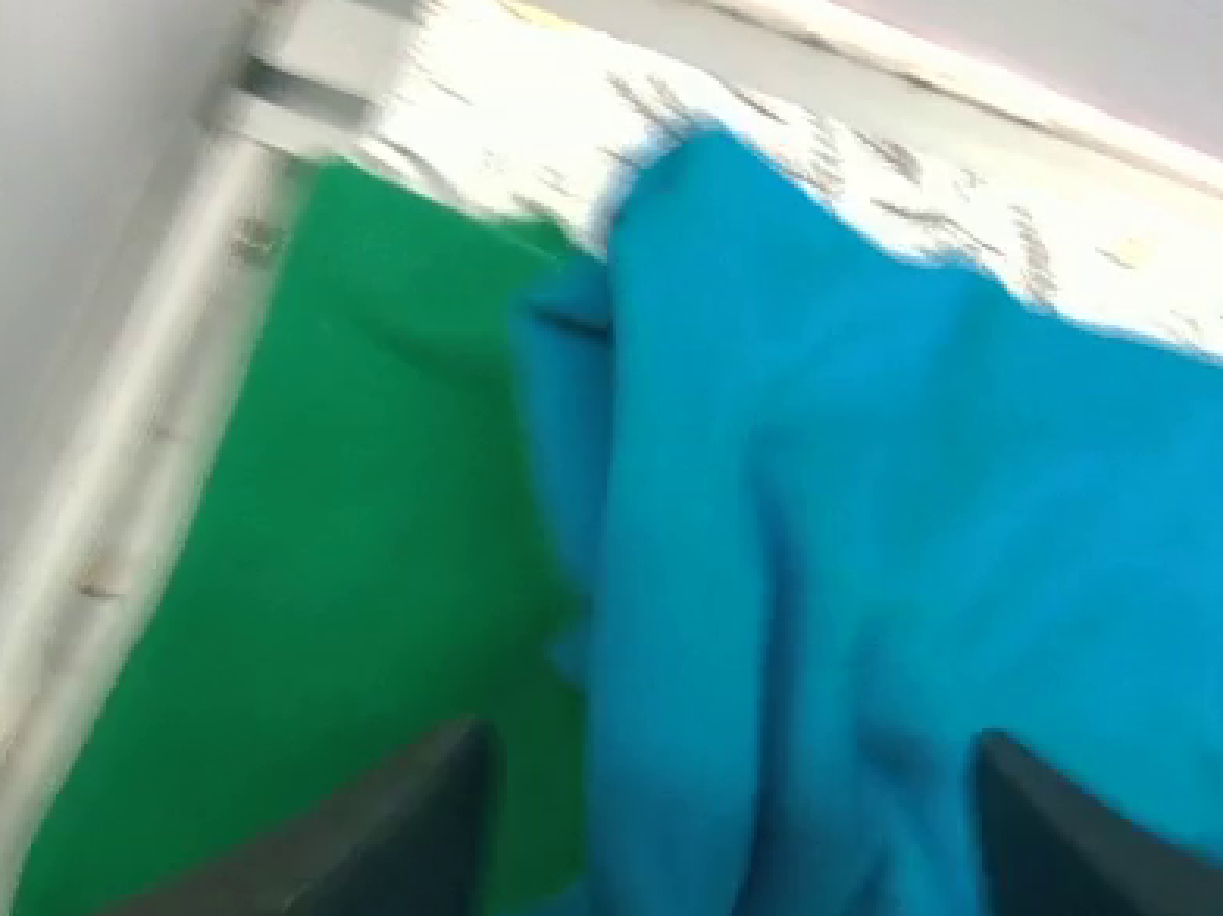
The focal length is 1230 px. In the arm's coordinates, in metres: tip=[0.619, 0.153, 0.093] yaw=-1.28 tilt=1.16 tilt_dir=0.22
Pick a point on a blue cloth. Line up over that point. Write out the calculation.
Blue cloth: pixel (886, 514)
Going straight down, the gripper lands at: (708, 767)
Offset right in the picture ≈ 0.029 m
Offset up in the picture ≈ 0.041 m
Picture right, in the arm's axes = (cos(yaw), sin(yaw)) = (cos(-1.28), sin(-1.28)) = (0.287, -0.958)
Picture up, in the arm's axes = (-sin(yaw), cos(yaw)) = (0.958, 0.287)
Move = offset right · picture right + offset up · picture up = 0.029 · (0.287, -0.958) + 0.041 · (0.958, 0.287) = (0.048, -0.016) m
New position = tip + move = (0.619, 0.153) + (0.048, -0.016) = (0.667, 0.137) m
Distance to move = √(0.048² + (-0.016)²) = 0.051 m
Lined up before moving (within 0.02 m)? 0.051 ≥ 0.02, so no
